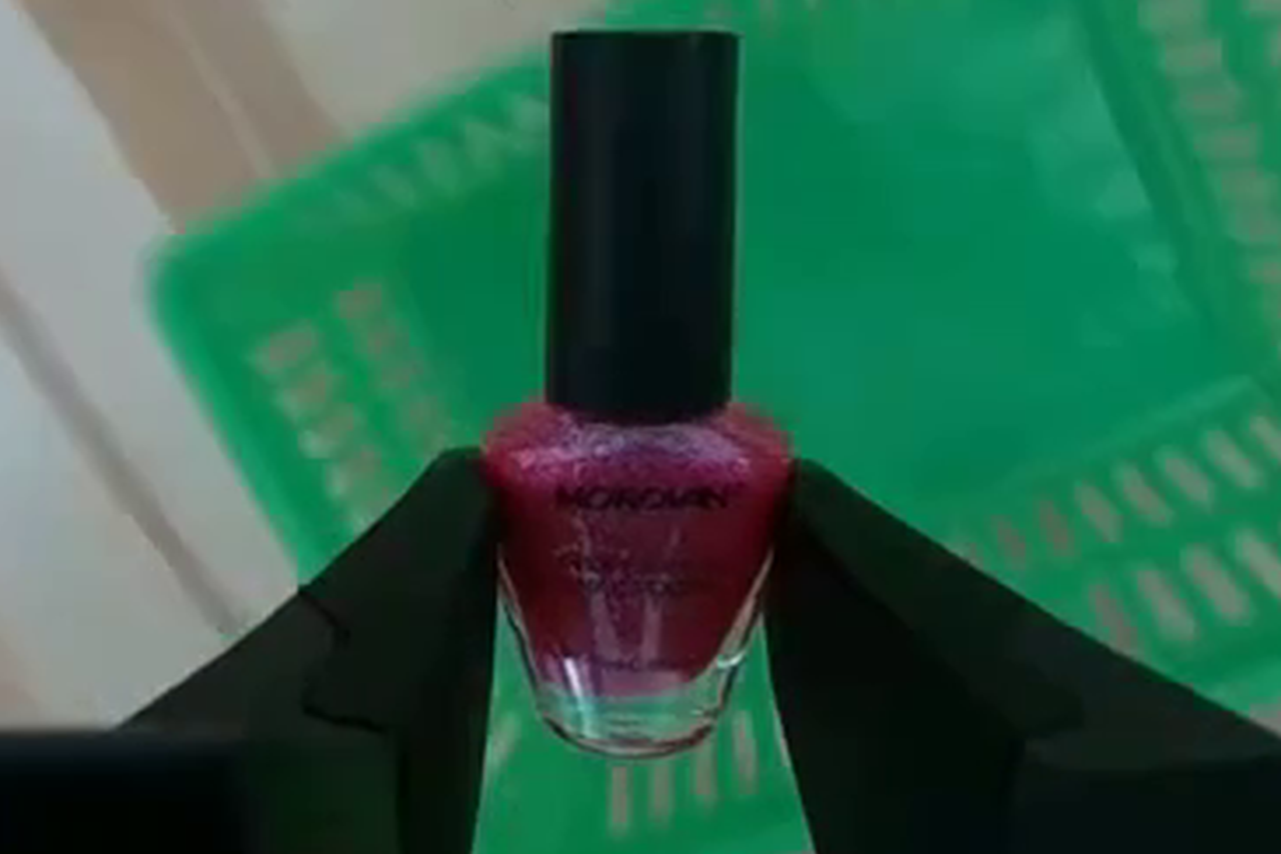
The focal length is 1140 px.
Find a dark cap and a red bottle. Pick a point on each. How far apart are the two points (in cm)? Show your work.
Dark cap: pixel (642, 82), depth ≈ 8.4 cm
Red bottle: pixel (635, 463), depth ≈ 8.7 cm
Difference across the image ≈ 2.9 cm
Depth difference = 8.7 - 8.4 = 0.3 cm
Total distance = sqrt(difference across the image^2 + depth difference^2) = sqrt(2.9^2 + 0.3^2) = 2.9 cm
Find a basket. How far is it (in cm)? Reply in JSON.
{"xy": [1156, 327], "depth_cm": 18.5}
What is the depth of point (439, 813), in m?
0.072
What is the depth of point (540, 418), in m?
0.093
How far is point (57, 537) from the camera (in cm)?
23.1
